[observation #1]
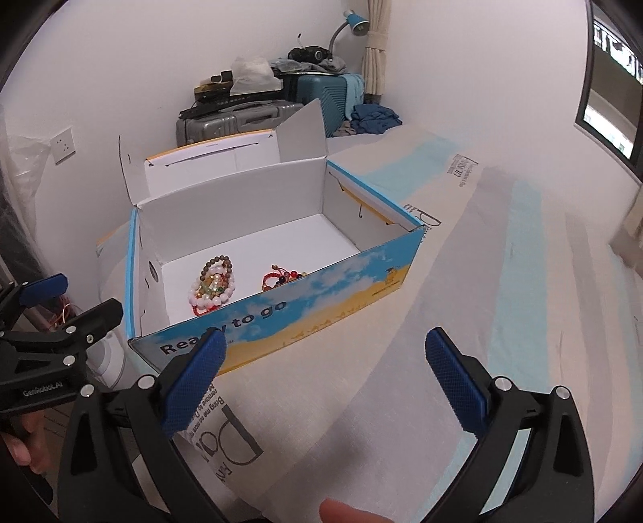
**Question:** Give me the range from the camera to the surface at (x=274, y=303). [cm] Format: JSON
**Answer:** {"answer_cm": 21.7}

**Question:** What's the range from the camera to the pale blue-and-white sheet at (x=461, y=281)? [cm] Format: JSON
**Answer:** {"answer_cm": 41.0}

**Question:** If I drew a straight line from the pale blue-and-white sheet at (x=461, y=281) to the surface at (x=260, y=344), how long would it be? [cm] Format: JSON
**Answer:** {"answer_cm": 36.1}

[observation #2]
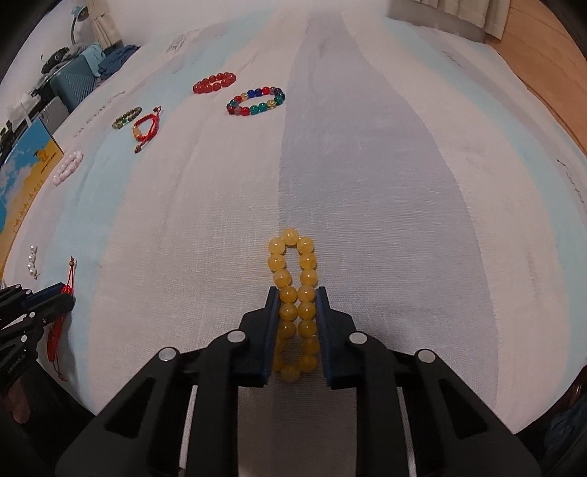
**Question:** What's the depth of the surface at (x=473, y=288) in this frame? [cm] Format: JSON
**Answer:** {"answer_cm": 11.7}

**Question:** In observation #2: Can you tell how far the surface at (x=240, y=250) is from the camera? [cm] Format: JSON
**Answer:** {"answer_cm": 13.7}

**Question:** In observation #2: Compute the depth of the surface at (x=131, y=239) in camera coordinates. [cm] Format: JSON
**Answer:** {"answer_cm": 14.4}

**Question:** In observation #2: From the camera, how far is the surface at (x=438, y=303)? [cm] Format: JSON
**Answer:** {"answer_cm": 11.5}

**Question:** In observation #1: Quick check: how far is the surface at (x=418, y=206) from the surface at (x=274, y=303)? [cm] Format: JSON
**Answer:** {"answer_cm": 50.0}

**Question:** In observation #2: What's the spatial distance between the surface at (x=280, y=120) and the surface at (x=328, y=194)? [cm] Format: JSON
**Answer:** {"answer_cm": 10.5}

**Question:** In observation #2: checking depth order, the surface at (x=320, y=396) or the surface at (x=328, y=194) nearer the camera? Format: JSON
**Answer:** {"answer": "surface at (x=320, y=396)"}

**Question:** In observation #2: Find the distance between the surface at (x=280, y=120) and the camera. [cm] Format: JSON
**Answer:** {"answer_cm": 20.0}

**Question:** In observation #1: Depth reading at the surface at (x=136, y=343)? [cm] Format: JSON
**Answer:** {"answer_cm": 14.8}

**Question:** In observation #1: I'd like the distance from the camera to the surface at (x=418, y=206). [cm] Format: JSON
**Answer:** {"answer_cm": 59.2}

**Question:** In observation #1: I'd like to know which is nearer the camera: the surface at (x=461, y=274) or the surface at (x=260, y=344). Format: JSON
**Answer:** {"answer": "surface at (x=260, y=344)"}

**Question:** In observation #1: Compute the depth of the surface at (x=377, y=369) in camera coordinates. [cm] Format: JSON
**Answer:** {"answer_cm": 27.9}

